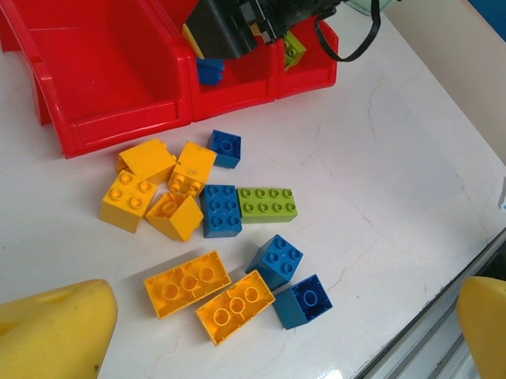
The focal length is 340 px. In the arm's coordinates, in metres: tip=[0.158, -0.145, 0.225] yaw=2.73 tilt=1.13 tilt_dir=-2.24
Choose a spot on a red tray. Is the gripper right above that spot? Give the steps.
Red tray: at (123, 127)
Spot straight below the gripper: (152, 368)
Gap right in the image ≈ -0.068 m
Gap up in the image ≈ 0.181 m
Image right, in the arm's axes = (cos(yaw), sin(yaw)) = (cos(2.73), sin(2.73)) = (-0.916, 0.400)
Image up, in the arm's axes = (-sin(yaw), cos(yaw)) = (-0.400, -0.916)
Move = gap right * image right + gap up * image up = -0.068 * (-0.916, 0.400) + 0.181 * (-0.400, -0.916) = (-0.010, -0.193) m
Target = tip + move = (0.158, -0.145) + (-0.010, -0.193) = (0.148, -0.338) m
Distance to move = sqrt((-0.010)^2 + (-0.193)^2) = 0.193 m
Lined up (within 0.02 m)? 0.193 >= 0.02, so no
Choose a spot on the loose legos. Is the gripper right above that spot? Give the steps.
Loose legos: at (219, 223)
Spot straight below the gripper: (152, 368)
Gap right in the image ≈ 0.032 m
Gap up in the image ≈ 0.116 m
Image right, in the arm's axes = (cos(yaw), sin(yaw)) = (cos(2.73), sin(2.73)) = (-0.916, 0.400)
Image up, in the arm's axes = (-sin(yaw), cos(yaw)) = (-0.400, -0.916)
Move = gap right * image right + gap up * image up = 0.032 * (-0.916, 0.400) + 0.116 * (-0.400, -0.916) = (-0.076, -0.093) m
Target = tip + move = (0.158, -0.145) + (-0.076, -0.093) = (0.082, -0.238) m
Distance to move = sqrt((-0.076)^2 + (-0.093)^2) = 0.120 m
Lined up (within 0.02 m)? 0.120 >= 0.02, so no
